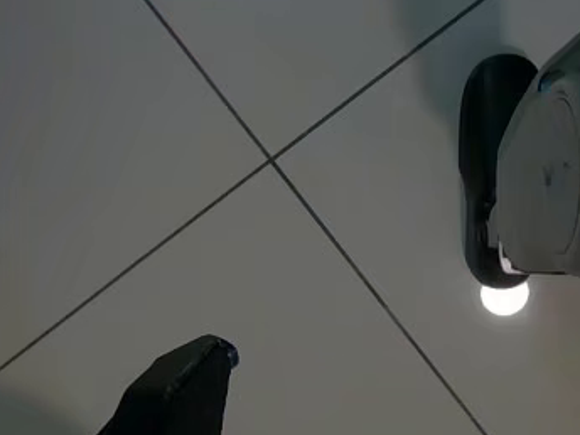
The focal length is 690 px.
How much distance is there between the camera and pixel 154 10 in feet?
1.929

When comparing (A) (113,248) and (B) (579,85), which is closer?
(B) (579,85)

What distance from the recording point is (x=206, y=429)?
99 millimetres

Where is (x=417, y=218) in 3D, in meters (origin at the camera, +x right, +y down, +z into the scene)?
(0.113, 0.001, 0.604)

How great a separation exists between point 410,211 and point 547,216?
0.355 meters

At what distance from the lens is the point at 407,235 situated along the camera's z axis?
610 mm

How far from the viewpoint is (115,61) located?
603 millimetres

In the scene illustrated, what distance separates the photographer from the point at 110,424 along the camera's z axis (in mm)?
84

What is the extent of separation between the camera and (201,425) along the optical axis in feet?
0.315

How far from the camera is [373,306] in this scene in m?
0.631

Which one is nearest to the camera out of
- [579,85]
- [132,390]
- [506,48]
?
[132,390]

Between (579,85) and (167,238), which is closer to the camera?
(579,85)

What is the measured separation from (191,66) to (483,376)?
15.14 inches

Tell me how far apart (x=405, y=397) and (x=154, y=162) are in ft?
1.046

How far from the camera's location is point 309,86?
582 millimetres

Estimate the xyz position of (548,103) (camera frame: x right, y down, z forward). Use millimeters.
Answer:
(93, -41, 242)

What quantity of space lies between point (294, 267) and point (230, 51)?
19.5 centimetres

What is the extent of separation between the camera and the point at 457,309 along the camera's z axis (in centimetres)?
62.2

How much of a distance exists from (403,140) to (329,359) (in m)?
0.220

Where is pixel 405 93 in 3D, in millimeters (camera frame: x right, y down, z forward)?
(96, -102, 573)

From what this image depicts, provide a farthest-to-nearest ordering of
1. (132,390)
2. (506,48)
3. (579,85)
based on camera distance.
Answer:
(506,48) > (579,85) > (132,390)

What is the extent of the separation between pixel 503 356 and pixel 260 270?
0.242 m
